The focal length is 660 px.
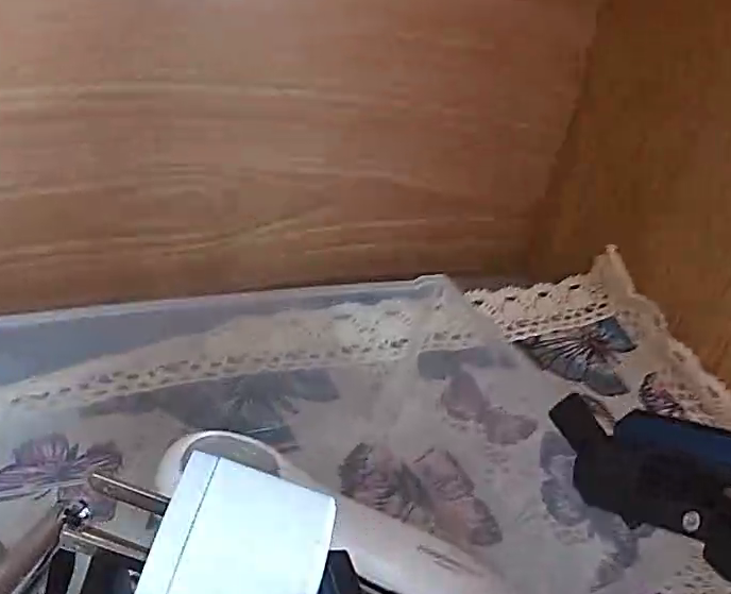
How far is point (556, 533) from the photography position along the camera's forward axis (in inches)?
10.97

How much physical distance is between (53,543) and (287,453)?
0.372ft

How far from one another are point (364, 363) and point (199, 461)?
0.24 metres

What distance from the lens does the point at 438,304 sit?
11.44 inches

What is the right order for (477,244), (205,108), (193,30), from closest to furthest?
(193,30) < (205,108) < (477,244)

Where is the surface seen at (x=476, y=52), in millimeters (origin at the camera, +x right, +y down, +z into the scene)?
(76, -156, 395)

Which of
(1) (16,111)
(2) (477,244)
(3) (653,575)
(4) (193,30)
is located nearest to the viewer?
(3) (653,575)

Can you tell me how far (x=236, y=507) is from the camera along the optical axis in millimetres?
105

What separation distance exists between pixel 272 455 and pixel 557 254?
338 millimetres

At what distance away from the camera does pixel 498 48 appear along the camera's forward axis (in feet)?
1.32

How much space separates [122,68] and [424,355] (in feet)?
0.65

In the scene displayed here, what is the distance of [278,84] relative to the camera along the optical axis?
341 mm

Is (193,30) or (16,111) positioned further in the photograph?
(193,30)

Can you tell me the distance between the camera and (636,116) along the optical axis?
41.9cm

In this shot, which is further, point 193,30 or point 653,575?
point 193,30

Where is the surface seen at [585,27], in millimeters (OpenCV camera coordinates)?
(165, -196, 425)

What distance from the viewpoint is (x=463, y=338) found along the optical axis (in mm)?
280

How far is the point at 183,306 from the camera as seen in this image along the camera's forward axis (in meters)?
0.23

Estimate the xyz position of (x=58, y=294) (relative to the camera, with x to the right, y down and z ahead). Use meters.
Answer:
(-0.166, -0.005, 0.329)

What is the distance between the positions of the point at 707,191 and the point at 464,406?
0.775 feet

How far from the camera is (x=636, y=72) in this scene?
413mm

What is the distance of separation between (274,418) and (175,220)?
5.13 inches

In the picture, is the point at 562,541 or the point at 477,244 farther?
the point at 477,244
